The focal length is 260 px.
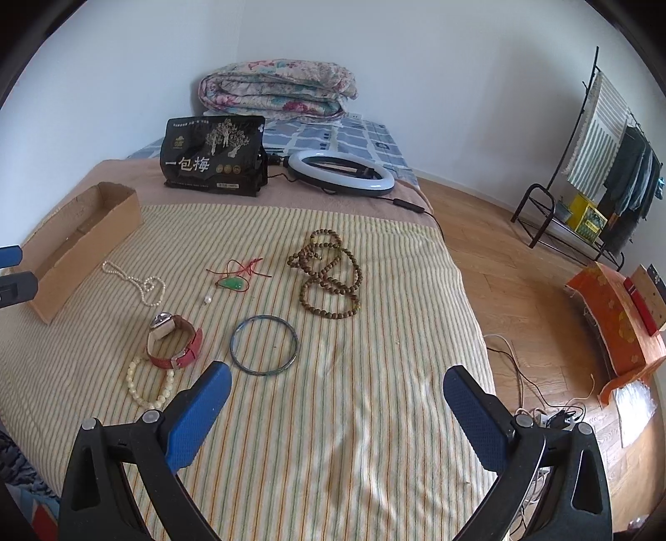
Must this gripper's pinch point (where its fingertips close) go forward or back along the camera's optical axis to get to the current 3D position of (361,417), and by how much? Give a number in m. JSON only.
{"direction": "forward", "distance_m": 0.085}

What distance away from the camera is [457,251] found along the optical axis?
1.064m

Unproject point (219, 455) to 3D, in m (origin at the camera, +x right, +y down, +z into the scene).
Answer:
(-0.097, 0.140, 0.167)

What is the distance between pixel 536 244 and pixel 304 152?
1.705 metres

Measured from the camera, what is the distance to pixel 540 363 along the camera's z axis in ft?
2.296

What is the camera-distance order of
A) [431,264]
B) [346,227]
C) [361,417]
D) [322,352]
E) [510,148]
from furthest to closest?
[510,148] > [346,227] > [431,264] > [322,352] > [361,417]

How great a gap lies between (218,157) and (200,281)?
26.9cm

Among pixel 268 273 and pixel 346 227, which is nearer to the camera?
pixel 268 273

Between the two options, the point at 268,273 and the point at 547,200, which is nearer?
the point at 268,273

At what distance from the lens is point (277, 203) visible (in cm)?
43.6

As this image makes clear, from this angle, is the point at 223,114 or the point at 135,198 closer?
the point at 135,198

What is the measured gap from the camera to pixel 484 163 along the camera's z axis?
4.778 feet

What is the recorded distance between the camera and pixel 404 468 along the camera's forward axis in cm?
18.4

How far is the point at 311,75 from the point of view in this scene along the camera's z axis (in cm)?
80.6

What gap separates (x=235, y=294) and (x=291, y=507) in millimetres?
230

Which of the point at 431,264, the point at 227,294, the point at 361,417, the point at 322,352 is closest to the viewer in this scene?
the point at 361,417

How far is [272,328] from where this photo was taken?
263 millimetres

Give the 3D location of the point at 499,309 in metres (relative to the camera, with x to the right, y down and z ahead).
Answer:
(0.645, 0.079, 0.857)

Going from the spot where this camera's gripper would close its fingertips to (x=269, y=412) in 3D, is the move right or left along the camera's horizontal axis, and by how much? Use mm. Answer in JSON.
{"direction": "left", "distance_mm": 60}

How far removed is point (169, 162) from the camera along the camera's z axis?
15.60 inches

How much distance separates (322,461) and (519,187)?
2.195 m

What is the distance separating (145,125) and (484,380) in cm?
123.1

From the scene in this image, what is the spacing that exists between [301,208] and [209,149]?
22.5 cm

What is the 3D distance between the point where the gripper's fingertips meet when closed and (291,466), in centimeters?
12.5

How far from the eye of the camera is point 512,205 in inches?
64.64

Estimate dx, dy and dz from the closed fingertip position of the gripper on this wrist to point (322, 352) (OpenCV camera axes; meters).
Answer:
(-0.014, 0.028, 0.127)

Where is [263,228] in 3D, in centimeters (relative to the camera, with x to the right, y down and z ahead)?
(-10.9, -9.2, 37.2)
